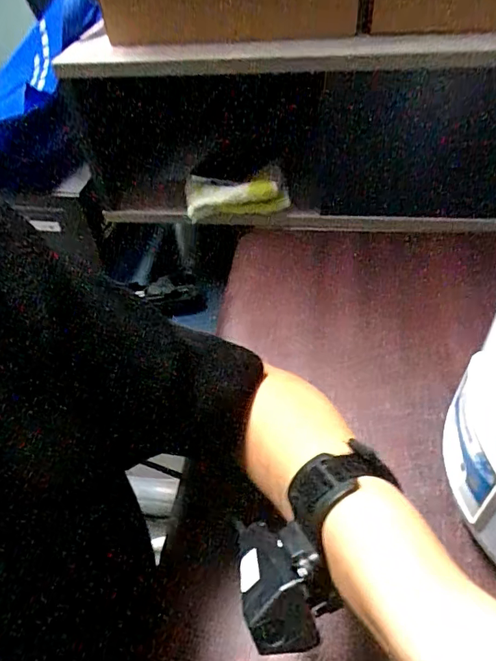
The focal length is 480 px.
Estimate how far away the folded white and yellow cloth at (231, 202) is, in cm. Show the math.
Edges: (185, 200), (287, 191)
Physical span ≈ 13.1 cm
Span in the image = √((287 - 185)² + (200 - 191)²) = 102 px
Depth = focal length × physical span / span in the image = 480 × 13.1 / 102 = 61.6 cm
